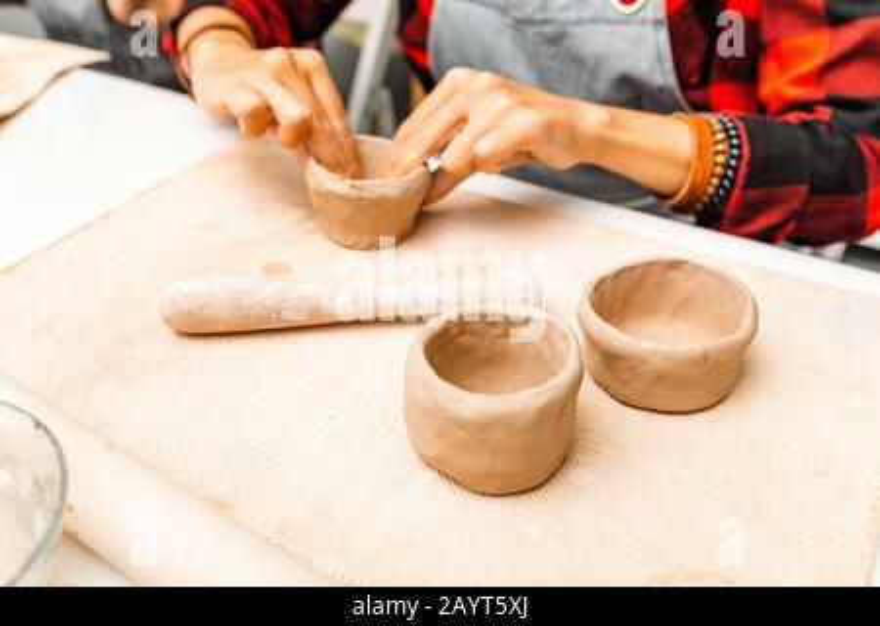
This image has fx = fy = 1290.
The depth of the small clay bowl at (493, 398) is 55.2 cm.
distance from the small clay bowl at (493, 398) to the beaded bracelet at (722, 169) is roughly 27.2 cm
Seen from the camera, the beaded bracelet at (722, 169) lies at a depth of 75.1 cm.
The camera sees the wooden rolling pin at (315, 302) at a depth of 65.6 cm.
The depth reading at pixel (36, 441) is 54.4 cm.
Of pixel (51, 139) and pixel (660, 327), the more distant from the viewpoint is pixel (51, 139).
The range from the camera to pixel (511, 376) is 61.5 cm.
